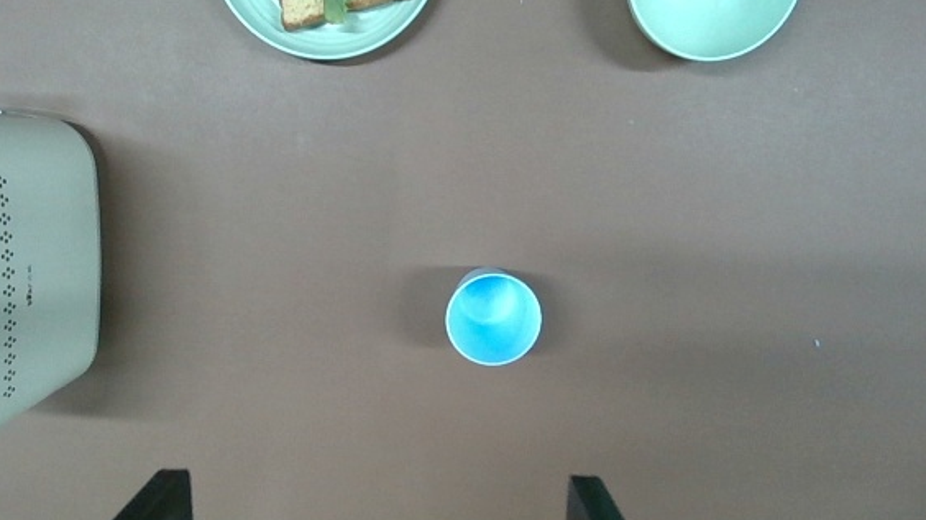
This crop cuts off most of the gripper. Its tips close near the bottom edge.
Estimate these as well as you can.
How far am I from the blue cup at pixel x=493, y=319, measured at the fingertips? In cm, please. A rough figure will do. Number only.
43

